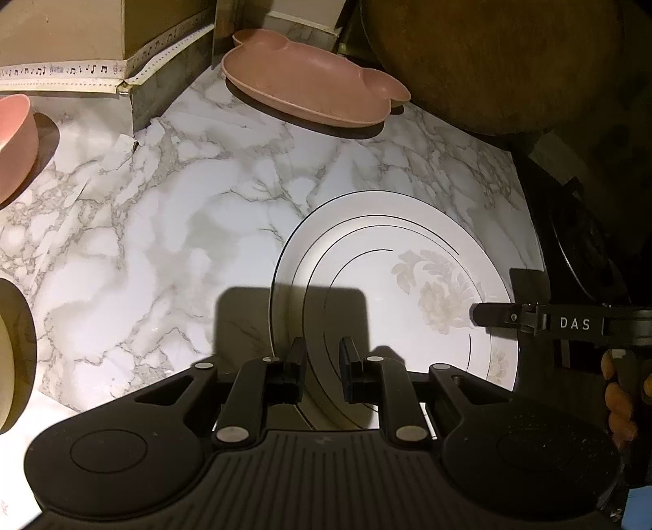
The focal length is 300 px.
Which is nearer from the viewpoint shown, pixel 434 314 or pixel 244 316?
pixel 244 316

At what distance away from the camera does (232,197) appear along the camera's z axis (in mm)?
226

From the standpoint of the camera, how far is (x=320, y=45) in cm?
33.4

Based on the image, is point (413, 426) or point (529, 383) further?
point (529, 383)

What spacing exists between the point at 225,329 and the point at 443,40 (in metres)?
0.405

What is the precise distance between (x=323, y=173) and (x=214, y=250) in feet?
0.401

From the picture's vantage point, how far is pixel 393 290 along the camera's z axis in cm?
21.2

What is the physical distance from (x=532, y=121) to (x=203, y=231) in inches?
18.63

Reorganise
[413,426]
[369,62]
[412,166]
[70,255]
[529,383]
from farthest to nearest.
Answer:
[369,62] > [412,166] > [529,383] > [70,255] > [413,426]

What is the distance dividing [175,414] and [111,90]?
0.246 meters

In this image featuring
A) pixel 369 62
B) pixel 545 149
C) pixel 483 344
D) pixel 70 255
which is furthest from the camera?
pixel 545 149

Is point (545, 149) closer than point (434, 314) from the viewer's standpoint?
No

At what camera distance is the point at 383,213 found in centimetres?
21.9

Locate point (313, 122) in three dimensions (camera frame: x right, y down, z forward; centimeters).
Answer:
(-0.9, -15.7, 29.5)

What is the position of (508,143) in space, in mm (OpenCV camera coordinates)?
(350, -240, 460)

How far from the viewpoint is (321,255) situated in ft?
0.646

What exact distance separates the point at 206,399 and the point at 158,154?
225 mm

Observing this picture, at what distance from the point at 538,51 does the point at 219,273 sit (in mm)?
457

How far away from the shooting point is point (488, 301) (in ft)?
0.733

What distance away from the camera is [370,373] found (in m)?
0.103

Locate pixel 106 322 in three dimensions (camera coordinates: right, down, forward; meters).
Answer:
(-0.138, 0.033, 0.158)

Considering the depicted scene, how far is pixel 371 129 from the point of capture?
1.062ft

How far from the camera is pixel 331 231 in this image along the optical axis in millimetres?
202
